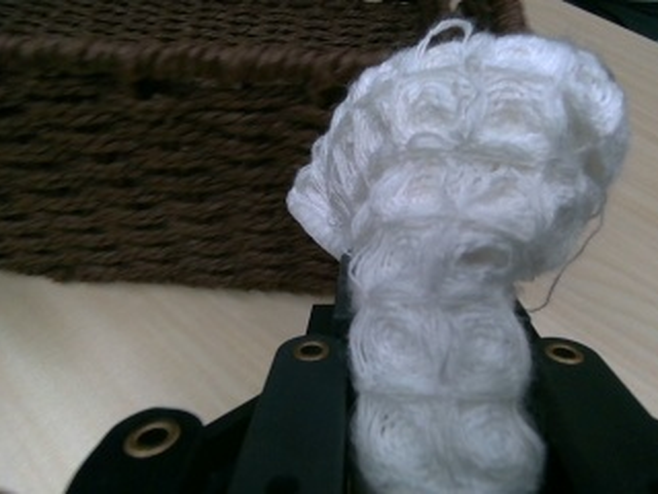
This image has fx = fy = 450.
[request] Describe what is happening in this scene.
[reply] A black gripper is at the bottom of the view, with a fluffy white knitted or crocheted item at its jaws. Behind it, a dark brown woven basket sits on a pale wood-look surface.
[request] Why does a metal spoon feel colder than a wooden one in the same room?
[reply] Metal conducts heat away from your hand faster than wood does, so it feels colder even at the same temperature.
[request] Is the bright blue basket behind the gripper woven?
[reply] The basket is woven, but it is dark brown rather than bright blue.
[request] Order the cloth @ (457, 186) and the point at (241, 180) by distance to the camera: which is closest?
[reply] The cloth @ (457, 186)
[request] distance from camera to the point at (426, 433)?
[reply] 6.2 cm
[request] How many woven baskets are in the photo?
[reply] There is one woven basket.
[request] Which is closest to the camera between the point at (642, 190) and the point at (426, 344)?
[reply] The point at (426, 344)
